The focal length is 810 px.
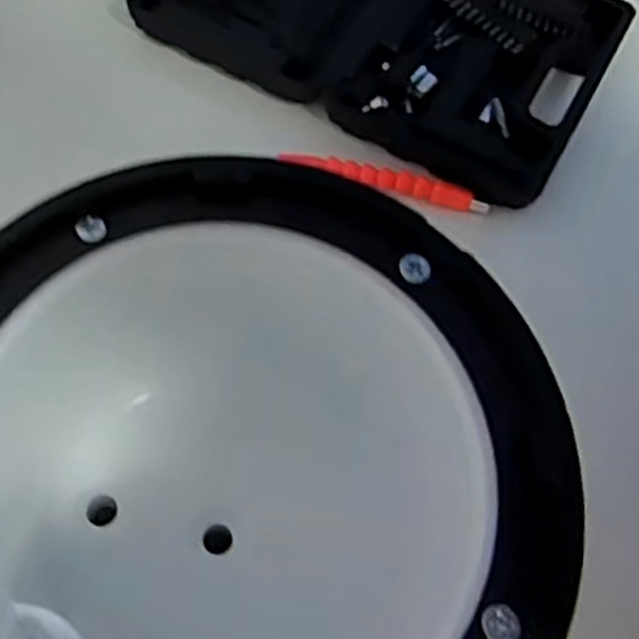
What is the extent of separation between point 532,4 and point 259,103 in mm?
227

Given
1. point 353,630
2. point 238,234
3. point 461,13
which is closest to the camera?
point 238,234

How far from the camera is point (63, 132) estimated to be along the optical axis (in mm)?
565

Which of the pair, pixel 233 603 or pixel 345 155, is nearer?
pixel 233 603

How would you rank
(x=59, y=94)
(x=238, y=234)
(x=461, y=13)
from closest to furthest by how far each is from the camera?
(x=238, y=234) → (x=59, y=94) → (x=461, y=13)

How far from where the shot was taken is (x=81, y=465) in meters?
0.246

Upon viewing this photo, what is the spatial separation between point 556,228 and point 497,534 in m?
0.569

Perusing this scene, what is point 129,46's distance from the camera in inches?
23.92

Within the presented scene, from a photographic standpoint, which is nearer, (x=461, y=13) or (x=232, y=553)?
(x=232, y=553)

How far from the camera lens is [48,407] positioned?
24.5cm

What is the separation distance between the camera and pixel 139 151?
0.580 m

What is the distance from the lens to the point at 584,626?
2.057 feet

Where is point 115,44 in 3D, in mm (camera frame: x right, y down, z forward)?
(-159, -214, 603)

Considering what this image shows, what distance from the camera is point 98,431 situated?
9.77 inches

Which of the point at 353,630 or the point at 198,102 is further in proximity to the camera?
the point at 198,102

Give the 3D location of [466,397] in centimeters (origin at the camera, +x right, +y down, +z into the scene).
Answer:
(2.9, 1.6, 17.0)

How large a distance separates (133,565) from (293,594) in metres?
0.048

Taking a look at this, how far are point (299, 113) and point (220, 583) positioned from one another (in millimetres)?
420

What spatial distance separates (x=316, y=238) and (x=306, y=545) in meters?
0.106

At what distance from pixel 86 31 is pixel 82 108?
0.076 m

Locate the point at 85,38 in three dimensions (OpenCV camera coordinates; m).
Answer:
(-0.181, -0.217, 0.595)

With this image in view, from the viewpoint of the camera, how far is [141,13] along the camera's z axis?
0.596 metres

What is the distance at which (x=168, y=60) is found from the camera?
1.992 ft
